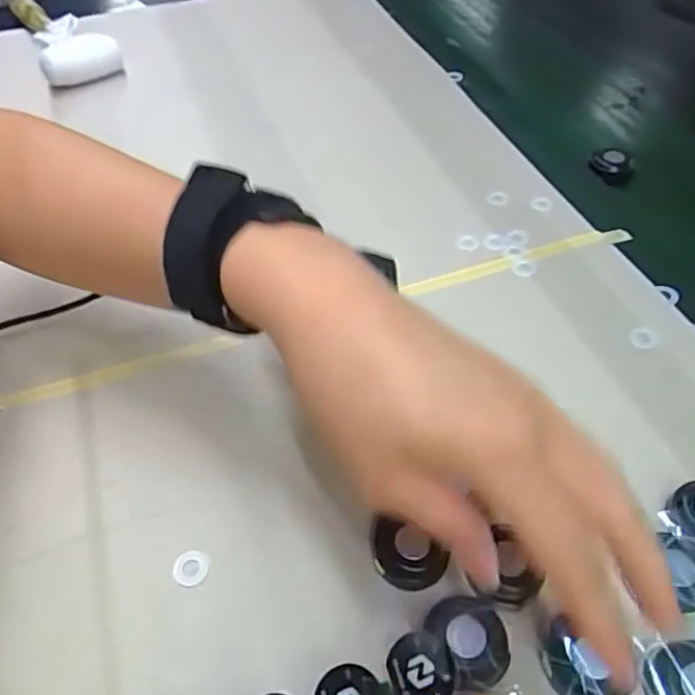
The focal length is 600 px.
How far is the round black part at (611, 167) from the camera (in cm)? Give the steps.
Endpoints: (588, 166), (635, 166)
True span ≈ 3.2 cm
Span in the image = 635 - 588 = 47 px
Depth = focal length · true span / span in the image = 600 · 3.2 / 47 = 40.9 cm
